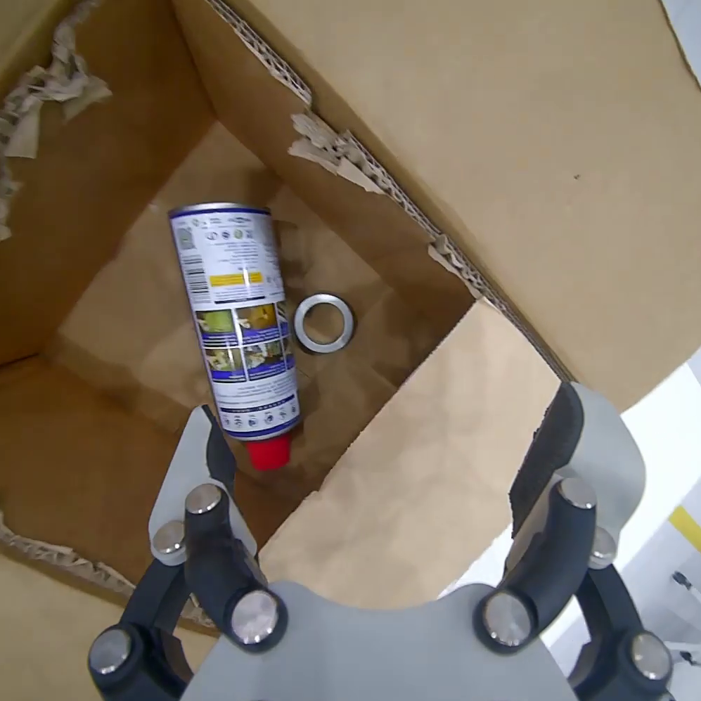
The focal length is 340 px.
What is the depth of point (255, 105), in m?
0.167
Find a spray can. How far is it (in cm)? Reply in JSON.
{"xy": [239, 324], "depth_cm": 22.8}
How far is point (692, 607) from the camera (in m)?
1.897
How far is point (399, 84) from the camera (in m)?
0.122
